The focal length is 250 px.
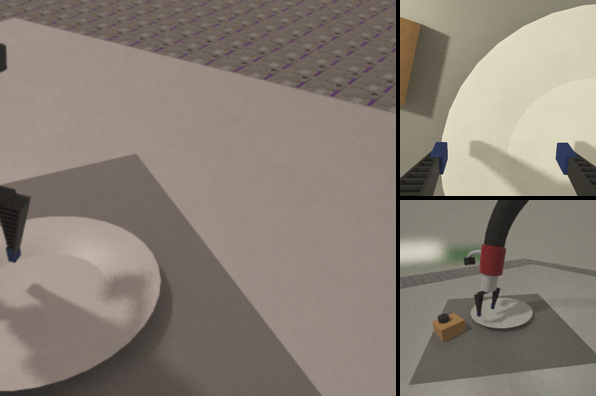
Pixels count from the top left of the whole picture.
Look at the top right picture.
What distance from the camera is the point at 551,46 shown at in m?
0.166

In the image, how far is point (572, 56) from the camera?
0.169 metres

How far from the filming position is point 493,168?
190mm

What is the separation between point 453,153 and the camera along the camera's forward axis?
182 millimetres

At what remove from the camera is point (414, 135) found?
0.198 m

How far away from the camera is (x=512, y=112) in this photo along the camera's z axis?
18.2 centimetres

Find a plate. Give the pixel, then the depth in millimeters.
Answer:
(580,100), 179 millimeters
